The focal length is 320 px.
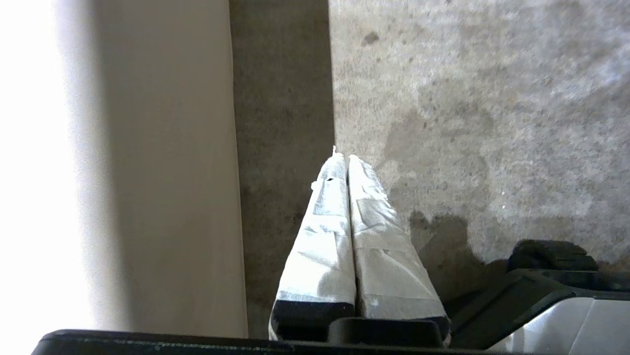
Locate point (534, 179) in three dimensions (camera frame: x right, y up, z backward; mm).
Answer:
(367, 7, -532)

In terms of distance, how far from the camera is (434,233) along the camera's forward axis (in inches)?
21.60

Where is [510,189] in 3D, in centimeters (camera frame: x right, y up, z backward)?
(32.8, -0.9, -53.6)

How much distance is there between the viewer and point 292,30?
1.754 ft

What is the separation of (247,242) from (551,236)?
524 mm

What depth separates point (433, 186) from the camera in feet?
1.78

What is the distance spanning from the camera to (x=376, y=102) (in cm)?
53.7

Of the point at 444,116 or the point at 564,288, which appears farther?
the point at 444,116

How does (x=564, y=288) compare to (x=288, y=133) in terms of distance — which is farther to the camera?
(x=288, y=133)

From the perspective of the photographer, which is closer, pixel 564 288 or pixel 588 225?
pixel 564 288

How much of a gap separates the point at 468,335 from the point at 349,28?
475 mm

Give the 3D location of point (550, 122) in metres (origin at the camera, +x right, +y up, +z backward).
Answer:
(0.389, 0.101, -0.524)

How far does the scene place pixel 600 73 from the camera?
20.22 inches

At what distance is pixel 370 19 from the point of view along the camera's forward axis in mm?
527

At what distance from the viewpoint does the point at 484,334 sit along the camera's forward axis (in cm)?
32.8

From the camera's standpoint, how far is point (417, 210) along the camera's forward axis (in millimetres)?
547

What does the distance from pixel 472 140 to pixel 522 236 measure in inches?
7.35

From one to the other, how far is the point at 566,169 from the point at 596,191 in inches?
2.42

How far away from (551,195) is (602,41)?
0.848 feet

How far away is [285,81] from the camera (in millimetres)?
541

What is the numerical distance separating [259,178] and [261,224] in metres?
0.08
